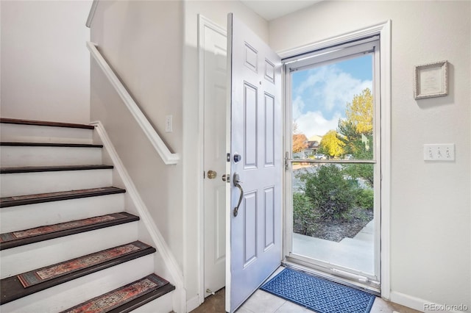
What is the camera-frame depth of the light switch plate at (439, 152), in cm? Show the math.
Edges: (423, 152), (454, 152)
Actual size parallel to the image plane ≈ 19.9 cm
Size in the image = 454 − 423 = 31 px
Focal length ≈ 250 px
Distance from the camera = focal length × actual size ÷ size in the image = 250 × 19.9 ÷ 31 = 160.5 cm
